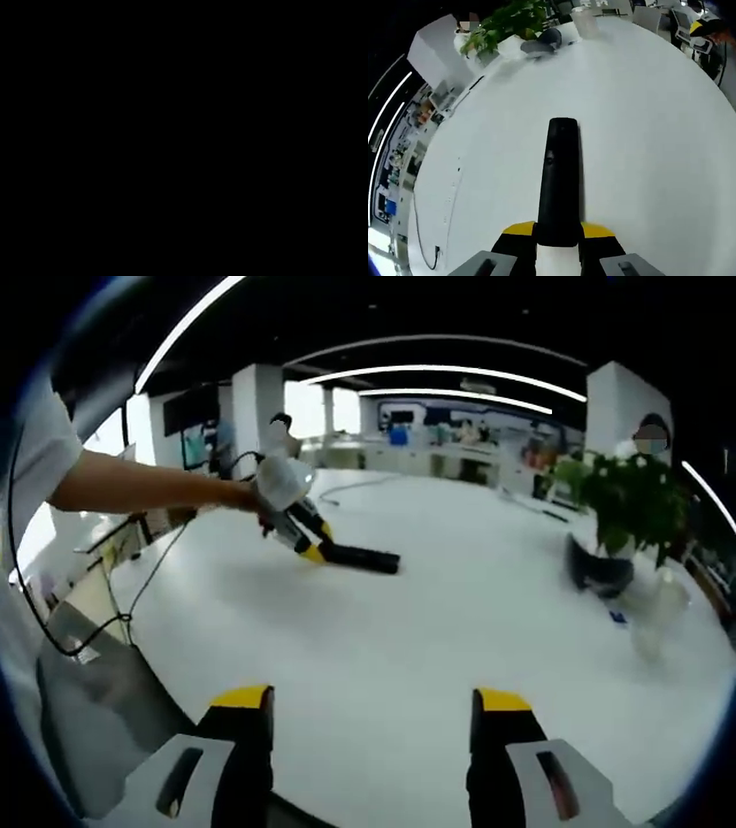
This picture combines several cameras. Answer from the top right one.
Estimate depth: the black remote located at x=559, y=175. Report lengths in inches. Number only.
4.9
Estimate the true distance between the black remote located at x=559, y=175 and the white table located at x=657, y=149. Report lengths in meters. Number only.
0.115
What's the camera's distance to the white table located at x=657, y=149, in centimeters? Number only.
12.3
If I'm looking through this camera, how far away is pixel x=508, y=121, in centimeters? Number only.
26.4
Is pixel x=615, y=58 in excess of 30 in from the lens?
no
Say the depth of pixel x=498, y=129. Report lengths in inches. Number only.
10.4
